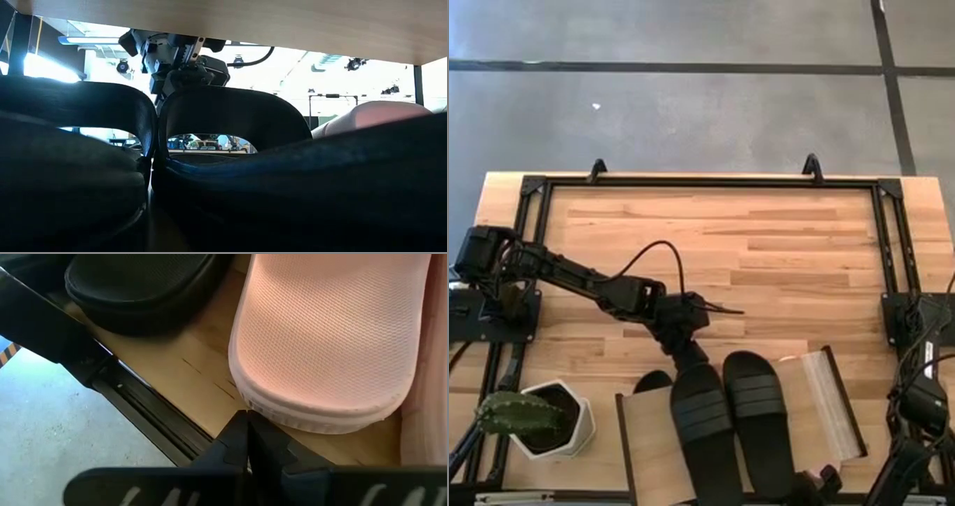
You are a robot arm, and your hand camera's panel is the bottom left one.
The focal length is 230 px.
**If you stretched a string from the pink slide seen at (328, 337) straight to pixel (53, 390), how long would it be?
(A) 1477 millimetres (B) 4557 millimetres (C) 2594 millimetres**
(A) 1477 millimetres

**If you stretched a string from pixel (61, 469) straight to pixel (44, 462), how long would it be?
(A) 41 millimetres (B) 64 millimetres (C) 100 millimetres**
(C) 100 millimetres

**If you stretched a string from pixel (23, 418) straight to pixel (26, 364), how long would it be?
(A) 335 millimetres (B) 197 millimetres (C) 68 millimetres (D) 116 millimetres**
(A) 335 millimetres

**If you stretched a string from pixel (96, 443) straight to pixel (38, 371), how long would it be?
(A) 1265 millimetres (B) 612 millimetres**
(B) 612 millimetres

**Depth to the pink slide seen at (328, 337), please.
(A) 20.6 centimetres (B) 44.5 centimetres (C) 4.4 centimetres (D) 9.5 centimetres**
(D) 9.5 centimetres

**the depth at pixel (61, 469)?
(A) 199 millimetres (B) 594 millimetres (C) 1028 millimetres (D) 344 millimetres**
(C) 1028 millimetres

